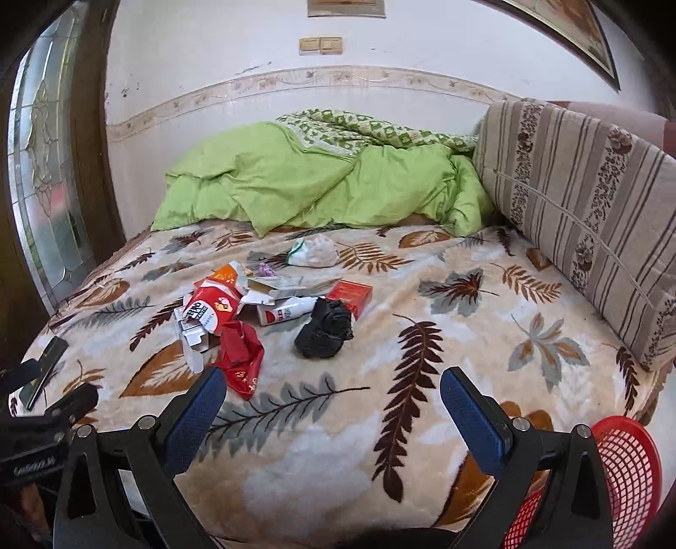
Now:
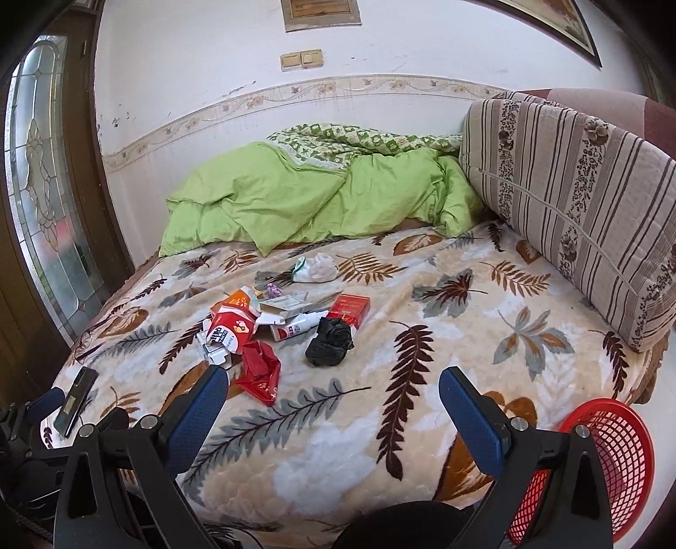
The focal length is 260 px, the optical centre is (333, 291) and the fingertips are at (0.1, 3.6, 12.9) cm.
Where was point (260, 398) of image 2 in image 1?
[236, 389]
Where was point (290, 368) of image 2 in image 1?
[274, 358]
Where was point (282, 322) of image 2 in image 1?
[271, 303]
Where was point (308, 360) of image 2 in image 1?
[297, 349]
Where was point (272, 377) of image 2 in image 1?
[253, 366]
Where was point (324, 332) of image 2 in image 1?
[319, 317]
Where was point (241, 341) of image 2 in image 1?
[222, 320]
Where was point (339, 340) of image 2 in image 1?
[336, 327]
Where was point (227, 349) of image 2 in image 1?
[204, 327]
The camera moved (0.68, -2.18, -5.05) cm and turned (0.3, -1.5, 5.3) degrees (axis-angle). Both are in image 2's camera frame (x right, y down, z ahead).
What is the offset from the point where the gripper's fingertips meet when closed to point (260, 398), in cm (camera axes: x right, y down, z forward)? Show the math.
Same point in image 1: (236, 389)
Lens distortion: too large to triangulate
Estimated depth ≈ 28.5 cm
Right of the camera ≈ -8.8 cm
Down from the camera ≈ 12.8 cm
Offset = (right, down, depth) - fingertips = (-8.8, 12.8, 28.5) - (0.1, 3.6, 12.9) = (-8.9, 9.2, 15.6) cm
Between the fingers? no
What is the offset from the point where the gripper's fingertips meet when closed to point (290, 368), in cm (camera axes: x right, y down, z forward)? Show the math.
Same point in image 1: (274, 358)
Lens distortion: small
Without the rotation = (274, 358) rotated by (-0.3, 1.5, -5.3) degrees = (287, 364)
Parallax in y = 364 - 368 = -4 px, too small to triangulate
Estimated depth ≈ 34.4 cm
Right of the camera ≈ -6.0 cm
Down from the camera ≈ 10.6 cm
Offset = (right, down, depth) - fingertips = (-6.0, 10.6, 34.4) - (0.1, 3.6, 12.9) = (-6.1, 7.0, 21.5) cm
Between the fingers? no
